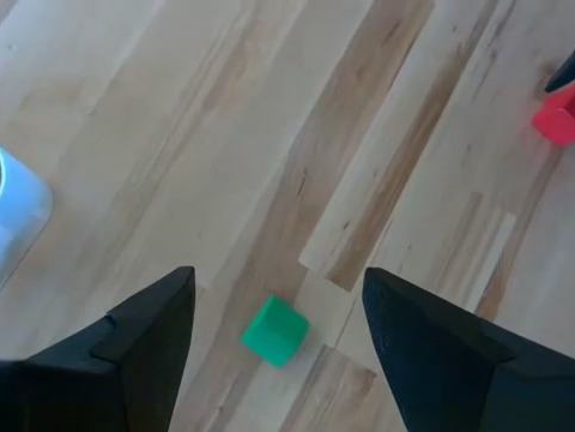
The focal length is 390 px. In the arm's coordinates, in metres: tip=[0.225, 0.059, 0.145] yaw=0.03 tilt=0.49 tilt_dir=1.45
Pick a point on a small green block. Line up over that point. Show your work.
Small green block: at (276, 331)
Spot straight below the gripper: (247, 278)
Error right in the picture ≈ 0.018 m
Error up in the picture ≈ -0.034 m
Picture right, in the arm's axes = (cos(yaw), sin(yaw)) = (cos(0.03), sin(0.03)) = (1.000, 0.030)
Picture up, in the arm's axes = (-sin(yaw), cos(yaw)) = (-0.030, 1.000)
Move = error right · picture right + error up · picture up = 0.018 · (1.000, 0.030) + (-0.034) · (-0.030, 1.000) = (0.019, -0.033) m
Target = tip + move = (0.225, 0.059) + (0.019, -0.033) = (0.244, 0.026) m
Length of the move = √(0.019² + (-0.033)²) = 0.038 m
Lined up to begin with (within 0.02 m)? 0.038 ≥ 0.02, so no
